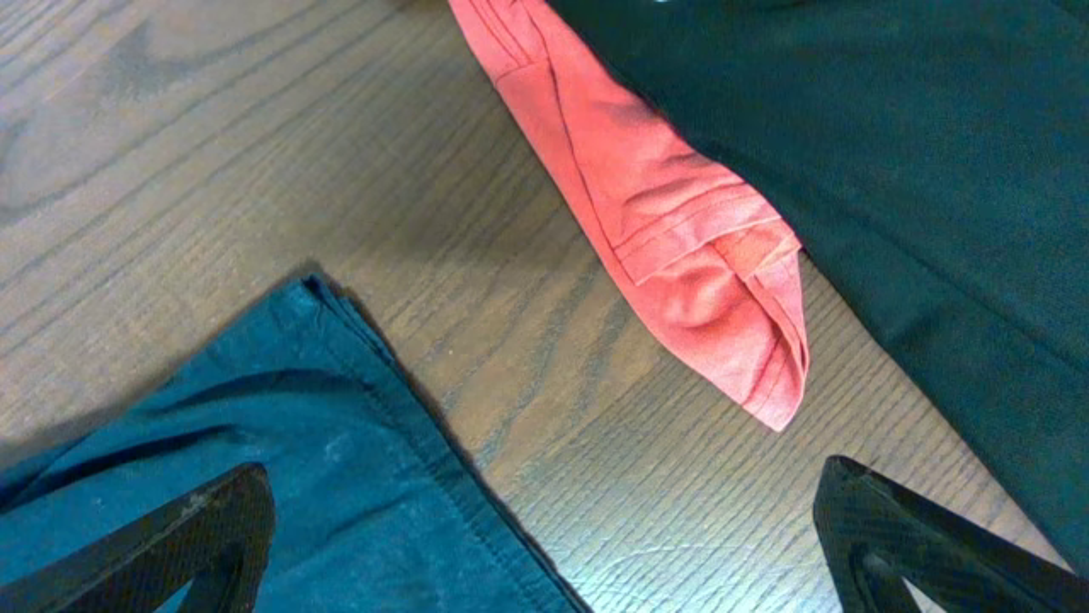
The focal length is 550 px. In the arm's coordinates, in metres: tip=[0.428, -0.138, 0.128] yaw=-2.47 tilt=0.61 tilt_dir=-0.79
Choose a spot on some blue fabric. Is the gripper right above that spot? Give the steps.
Blue fabric: at (399, 542)
Going straight down, the gripper lands at: (564, 446)
Gap right in the image: about -0.067 m
Gap up in the image: about -0.040 m
Image right, in the arm's axes = (cos(yaw), sin(yaw)) = (cos(-2.47), sin(-2.47)) = (-0.783, -0.622)
Image up, in the arm's axes = (-sin(yaw), cos(yaw)) = (0.622, -0.783)
Move = gap right * image right + gap up * image up = -0.067 * (-0.783, -0.622) + (-0.040) * (0.622, -0.783) = (0.028, 0.073) m
Target = tip + move = (0.428, -0.138) + (0.028, 0.073) = (0.456, -0.065) m
Distance to move = sqrt(0.028^2 + 0.073^2) = 0.078 m
Lined up (within 0.02 m)? 0.078 >= 0.02, so no
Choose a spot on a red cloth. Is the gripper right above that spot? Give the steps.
Red cloth: at (693, 240)
Going straight down, the gripper lands at: (564, 446)
Gap right in the image: about 0.051 m
Gap up in the image: about 0.080 m
Image right, in the arm's axes = (cos(yaw), sin(yaw)) = (cos(-2.47), sin(-2.47)) = (-0.783, -0.622)
Image up, in the arm's axes = (-sin(yaw), cos(yaw)) = (0.622, -0.783)
Move = gap right * image right + gap up * image up = 0.051 * (-0.783, -0.622) + 0.080 * (0.622, -0.783) = (0.010, -0.094) m
Target = tip + move = (0.428, -0.138) + (0.010, -0.094) = (0.438, -0.232) m
Distance to move = sqrt(0.010^2 + (-0.094)^2) = 0.095 m
Lined up (within 0.02 m)? 0.095 >= 0.02, so no
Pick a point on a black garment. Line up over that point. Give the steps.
Black garment: at (894, 111)
Going straight down, the gripper lands at: (564, 446)
Gap right in the image: about 0.137 m
Gap up in the image: about 0.137 m
Image right, in the arm's axes = (cos(yaw), sin(yaw)) = (cos(-2.47), sin(-2.47)) = (-0.783, -0.622)
Image up, in the arm's axes = (-sin(yaw), cos(yaw)) = (0.622, -0.783)
Move = gap right * image right + gap up * image up = 0.137 * (-0.783, -0.622) + 0.137 * (0.622, -0.783) = (-0.022, -0.192) m
Target = tip + move = (0.428, -0.138) + (-0.022, -0.192) = (0.406, -0.330) m
Distance to move = sqrt((-0.022)^2 + (-0.192)^2) = 0.193 m
Already lined up (within 0.02 m)? 0.193 >= 0.02, so no
